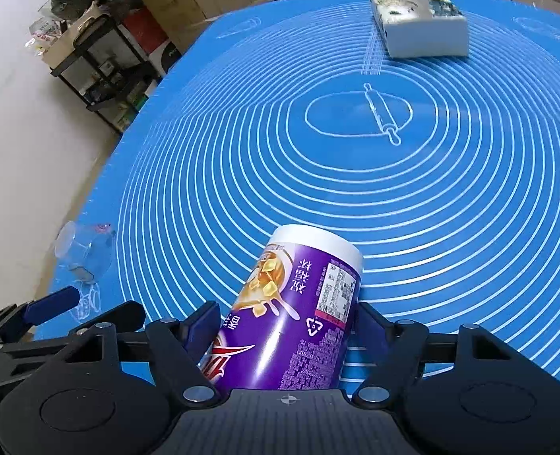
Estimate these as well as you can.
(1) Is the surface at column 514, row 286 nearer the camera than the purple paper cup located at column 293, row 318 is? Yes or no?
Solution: No
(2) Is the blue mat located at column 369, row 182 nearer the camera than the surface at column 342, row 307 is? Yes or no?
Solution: No
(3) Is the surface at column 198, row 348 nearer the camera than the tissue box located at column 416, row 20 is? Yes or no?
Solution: Yes
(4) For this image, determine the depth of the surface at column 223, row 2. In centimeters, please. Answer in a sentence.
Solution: The camera is separated from the surface at column 223, row 2 by 77.9 cm.
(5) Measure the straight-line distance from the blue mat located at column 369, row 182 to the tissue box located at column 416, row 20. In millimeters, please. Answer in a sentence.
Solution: The tissue box located at column 416, row 20 lies at a distance from the blue mat located at column 369, row 182 of about 178 mm.
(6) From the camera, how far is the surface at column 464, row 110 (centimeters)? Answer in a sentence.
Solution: The camera is separated from the surface at column 464, row 110 by 20.3 cm.
